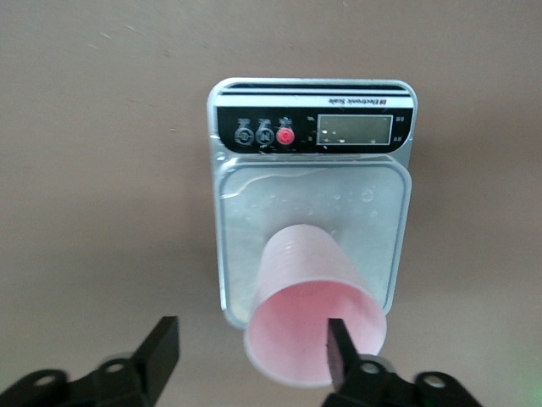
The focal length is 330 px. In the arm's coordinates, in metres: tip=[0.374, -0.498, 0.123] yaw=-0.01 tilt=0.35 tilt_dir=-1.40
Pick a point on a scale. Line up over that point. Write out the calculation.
Scale: at (309, 152)
Going straight down, the gripper lands at: (252, 309)
Offset right in the image: about 0.044 m
Offset up in the image: about 0.060 m
Image right, in the arm's axes = (cos(yaw), sin(yaw)) = (cos(-0.01), sin(-0.01)) = (1.000, -0.010)
Image up, in the arm's axes = (-sin(yaw), cos(yaw)) = (0.010, 1.000)
Move = offset right * image right + offset up * image up = 0.044 * (1.000, -0.010) + 0.060 * (0.010, 1.000) = (0.045, 0.060) m
New position = tip + move = (0.374, -0.498) + (0.045, 0.060) = (0.419, -0.438) m
Length of the move = sqrt(0.045^2 + 0.060^2) = 0.075 m
Lined up before the move (within 0.02 m)? 0.075 >= 0.02, so no
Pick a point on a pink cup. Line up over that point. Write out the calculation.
Pink cup: at (328, 292)
Going straight down, the gripper lands at: (252, 309)
Offset right in the image: about 0.051 m
Offset up in the image: about -0.026 m, after correcting for the viewing angle (in raw pixels, the point is above the landing spot)
Image right, in the arm's axes = (cos(yaw), sin(yaw)) = (cos(-0.01), sin(-0.01)) = (1.000, -0.010)
Image up, in the arm's axes = (-sin(yaw), cos(yaw)) = (0.010, 1.000)
Move = offset right * image right + offset up * image up = 0.051 * (1.000, -0.010) + (-0.026) * (0.010, 1.000) = (0.051, -0.027) m
New position = tip + move = (0.374, -0.498) + (0.051, -0.027) = (0.425, -0.525) m
Length of the move = sqrt(0.051^2 + (-0.027)^2) = 0.058 m
Lined up before the move (within 0.02 m)? 0.058 >= 0.02, so no
